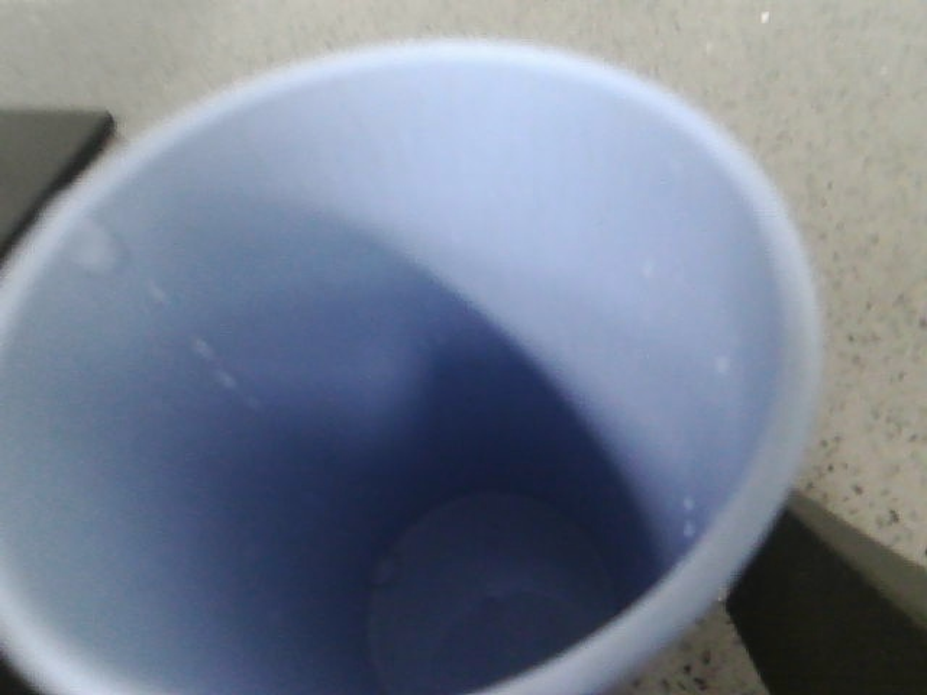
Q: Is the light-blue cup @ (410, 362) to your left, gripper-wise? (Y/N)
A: Y
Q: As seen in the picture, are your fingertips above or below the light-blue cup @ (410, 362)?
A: below
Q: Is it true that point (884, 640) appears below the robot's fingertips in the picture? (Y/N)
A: Y
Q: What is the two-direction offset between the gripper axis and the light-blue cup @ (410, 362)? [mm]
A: left 11 millimeters, up 21 millimeters
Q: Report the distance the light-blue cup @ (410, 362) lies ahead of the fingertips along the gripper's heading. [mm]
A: ~20 millimeters
